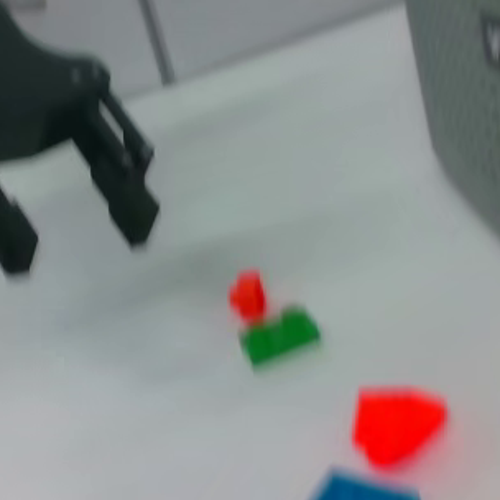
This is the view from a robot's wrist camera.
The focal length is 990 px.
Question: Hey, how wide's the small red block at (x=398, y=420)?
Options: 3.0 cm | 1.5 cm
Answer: 3.0 cm

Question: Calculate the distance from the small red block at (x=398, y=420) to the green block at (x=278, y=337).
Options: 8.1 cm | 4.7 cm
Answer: 8.1 cm

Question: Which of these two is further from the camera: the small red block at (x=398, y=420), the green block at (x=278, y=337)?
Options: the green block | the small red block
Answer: the green block

